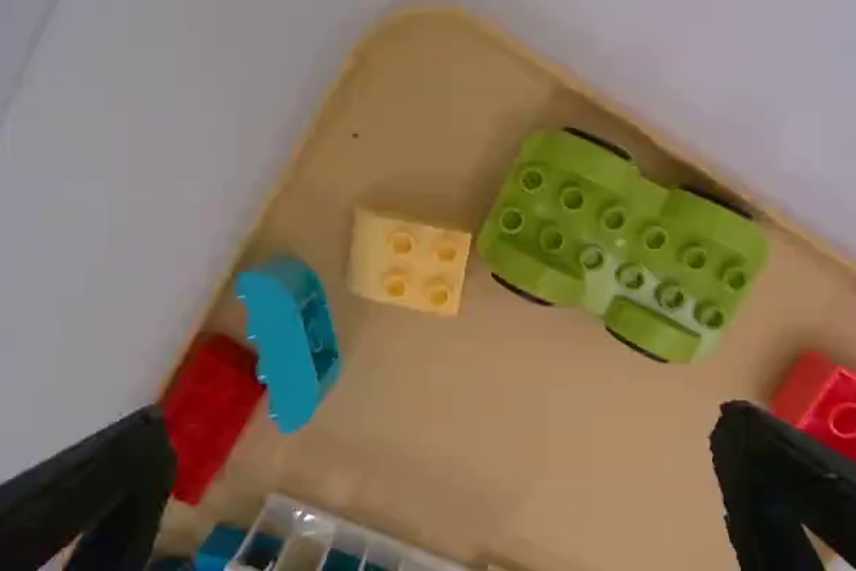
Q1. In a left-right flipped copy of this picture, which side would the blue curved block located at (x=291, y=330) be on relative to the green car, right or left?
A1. Right.

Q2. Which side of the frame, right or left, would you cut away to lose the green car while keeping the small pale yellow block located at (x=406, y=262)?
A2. Right.

